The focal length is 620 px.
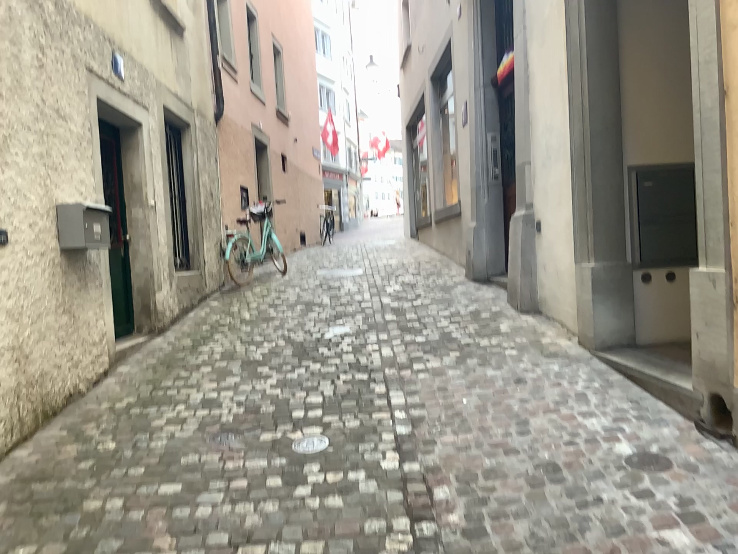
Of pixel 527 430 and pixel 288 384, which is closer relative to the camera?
pixel 527 430

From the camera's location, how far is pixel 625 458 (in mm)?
2648

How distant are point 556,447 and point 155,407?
2.32m

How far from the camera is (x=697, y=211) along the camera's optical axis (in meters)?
2.87

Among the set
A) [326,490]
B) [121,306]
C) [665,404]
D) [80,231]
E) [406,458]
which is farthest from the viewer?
[121,306]

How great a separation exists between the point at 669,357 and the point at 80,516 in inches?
130

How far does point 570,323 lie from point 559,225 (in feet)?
2.49

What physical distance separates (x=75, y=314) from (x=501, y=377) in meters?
2.78

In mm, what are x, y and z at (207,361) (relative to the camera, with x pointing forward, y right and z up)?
(4660, -1176, -631)

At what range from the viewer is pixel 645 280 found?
4.21 metres

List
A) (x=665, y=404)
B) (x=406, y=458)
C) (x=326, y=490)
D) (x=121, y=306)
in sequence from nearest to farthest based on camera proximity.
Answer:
(x=326, y=490) < (x=406, y=458) < (x=665, y=404) < (x=121, y=306)

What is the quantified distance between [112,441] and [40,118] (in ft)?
6.49

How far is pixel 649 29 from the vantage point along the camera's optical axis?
164 inches

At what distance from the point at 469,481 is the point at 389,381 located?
143 cm

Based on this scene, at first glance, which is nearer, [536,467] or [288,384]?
[536,467]

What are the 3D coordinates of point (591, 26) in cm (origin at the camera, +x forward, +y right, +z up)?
(403, 150, 165)

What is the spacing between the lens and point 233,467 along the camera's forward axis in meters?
2.87

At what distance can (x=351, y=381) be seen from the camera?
4.04 m

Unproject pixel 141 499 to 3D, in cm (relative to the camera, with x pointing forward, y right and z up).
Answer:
(261, -94, -94)

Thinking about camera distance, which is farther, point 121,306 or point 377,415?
point 121,306

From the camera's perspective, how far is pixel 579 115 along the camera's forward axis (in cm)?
414

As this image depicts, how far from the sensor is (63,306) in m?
3.87

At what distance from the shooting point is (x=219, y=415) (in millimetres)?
3531
